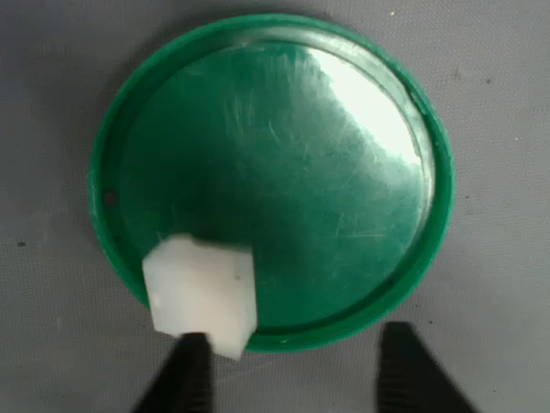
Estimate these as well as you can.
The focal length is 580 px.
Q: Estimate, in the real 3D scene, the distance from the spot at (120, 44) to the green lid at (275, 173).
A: 4.6 centimeters.
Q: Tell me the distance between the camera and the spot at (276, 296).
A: 15.7 centimeters.
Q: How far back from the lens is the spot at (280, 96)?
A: 13.5 centimeters.
